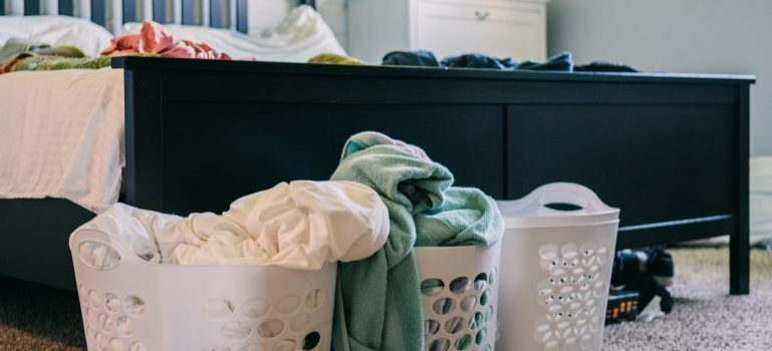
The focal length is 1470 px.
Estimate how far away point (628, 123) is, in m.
4.08
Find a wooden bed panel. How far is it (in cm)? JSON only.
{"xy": [424, 86], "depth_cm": 360.6}
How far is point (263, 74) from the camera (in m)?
3.35
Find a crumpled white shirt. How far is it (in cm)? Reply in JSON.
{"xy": [260, 229], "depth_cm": 295.6}
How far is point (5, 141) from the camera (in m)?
3.67
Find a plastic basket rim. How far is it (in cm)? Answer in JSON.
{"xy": [177, 265], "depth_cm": 284.3}
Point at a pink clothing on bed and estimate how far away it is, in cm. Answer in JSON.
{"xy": [161, 44], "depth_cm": 384.8}
